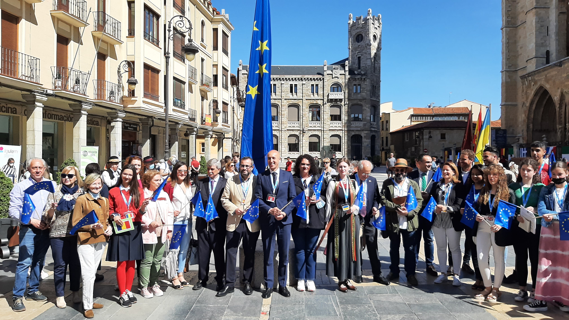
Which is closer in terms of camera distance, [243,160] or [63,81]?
[243,160]

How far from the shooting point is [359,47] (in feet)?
210

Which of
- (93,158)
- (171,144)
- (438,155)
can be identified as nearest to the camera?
(93,158)

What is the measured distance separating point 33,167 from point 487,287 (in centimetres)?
629

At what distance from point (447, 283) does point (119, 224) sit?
4.91m

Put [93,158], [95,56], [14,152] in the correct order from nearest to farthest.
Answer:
[14,152]
[93,158]
[95,56]

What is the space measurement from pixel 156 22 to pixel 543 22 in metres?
33.0

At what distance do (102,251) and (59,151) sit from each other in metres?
16.3

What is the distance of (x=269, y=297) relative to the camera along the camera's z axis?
17.6 feet

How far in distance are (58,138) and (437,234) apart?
18.5 m

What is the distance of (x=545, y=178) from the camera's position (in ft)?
22.3

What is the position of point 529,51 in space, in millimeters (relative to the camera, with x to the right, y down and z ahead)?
(22665, -10010, 35188)

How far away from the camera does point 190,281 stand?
6133mm

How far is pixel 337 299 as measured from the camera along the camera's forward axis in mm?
5305

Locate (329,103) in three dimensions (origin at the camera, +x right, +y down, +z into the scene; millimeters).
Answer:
(7375, -9216, 62000)

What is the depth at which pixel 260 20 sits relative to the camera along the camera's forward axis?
20.5ft

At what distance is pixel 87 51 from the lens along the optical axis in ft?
57.4

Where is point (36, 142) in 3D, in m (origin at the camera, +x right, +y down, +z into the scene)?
(-9.50, -0.67, 14.55)

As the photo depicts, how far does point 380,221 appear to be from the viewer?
19.6ft

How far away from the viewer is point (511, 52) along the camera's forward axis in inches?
1496

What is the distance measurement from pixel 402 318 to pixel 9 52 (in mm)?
15327

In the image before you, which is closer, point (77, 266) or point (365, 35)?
point (77, 266)

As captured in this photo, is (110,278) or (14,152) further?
(14,152)
